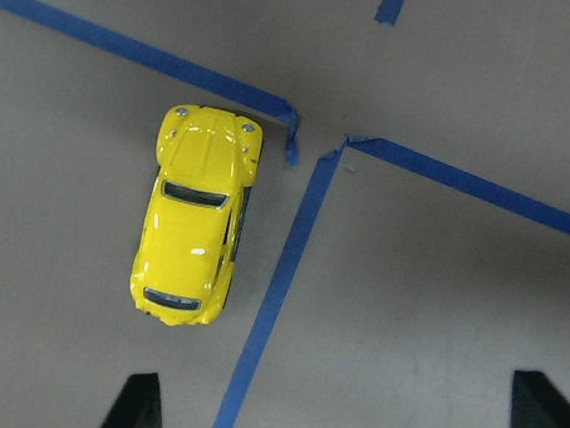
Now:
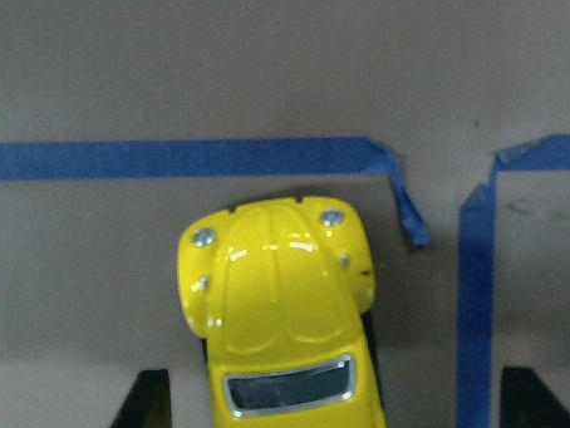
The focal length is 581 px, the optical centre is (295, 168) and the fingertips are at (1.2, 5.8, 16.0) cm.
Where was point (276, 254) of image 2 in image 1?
[213, 136]
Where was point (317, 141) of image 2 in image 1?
[259, 91]
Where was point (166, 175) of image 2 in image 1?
[175, 76]
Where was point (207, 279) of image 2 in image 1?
[174, 132]
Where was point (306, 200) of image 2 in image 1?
[241, 117]
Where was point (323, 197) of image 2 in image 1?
[249, 119]
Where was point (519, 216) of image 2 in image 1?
[348, 173]
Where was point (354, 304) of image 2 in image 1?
[241, 173]
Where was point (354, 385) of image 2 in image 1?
[224, 205]
